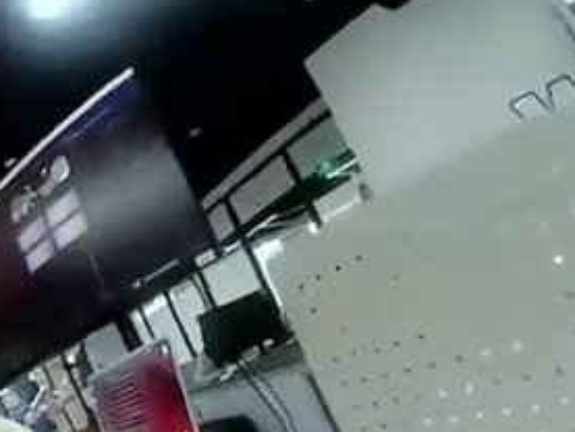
depth of point [229, 424]
[m] Reply in plain English.
Around 2.38 m.

Which has the larger distance to the camera, point [372, 121] or point [46, 381]? Reply in plain English.
Point [46, 381] is farther.

what is distance of point [94, 15] to the camera
[m] Reply in plain English.
Roughly 1.99 m.

Relative to the camera, is point [295, 420] nearer than point [385, 109]? Reply YES or NO.
YES.

depth from camera for point [192, 250]
[m] Reply in plain English.
About 0.61 m.

